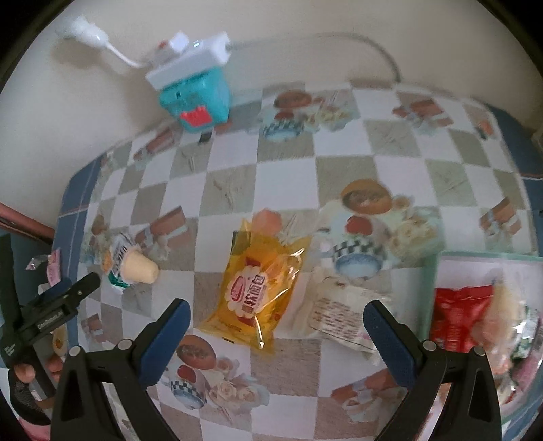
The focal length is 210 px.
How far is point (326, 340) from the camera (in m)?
0.17
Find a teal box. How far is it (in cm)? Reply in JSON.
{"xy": [199, 100], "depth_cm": 20.4}
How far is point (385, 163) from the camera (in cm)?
19.3
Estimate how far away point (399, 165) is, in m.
0.19
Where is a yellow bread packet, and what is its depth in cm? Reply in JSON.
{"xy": [259, 279], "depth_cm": 15.3}
